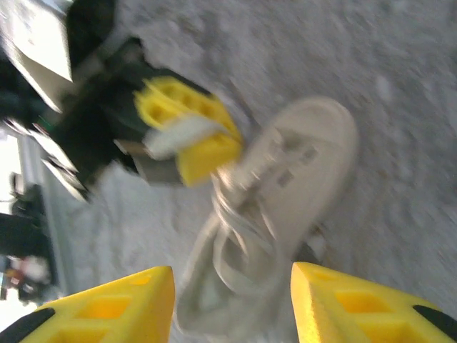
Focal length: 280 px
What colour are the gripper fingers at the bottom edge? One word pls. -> Yellow
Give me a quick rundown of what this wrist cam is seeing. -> A beige strappy sandal lies on a mottled grey surface, with two yellow gripper fingers at the bottom edge. Another yellow piece attached to a dark device is at the sandal's strap. The left side has some blurry background clutter.
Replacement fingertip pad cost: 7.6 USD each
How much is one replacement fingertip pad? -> 7.6 USD
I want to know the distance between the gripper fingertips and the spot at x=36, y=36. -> 5.2 inches
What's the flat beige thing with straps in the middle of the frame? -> It's a sandal.
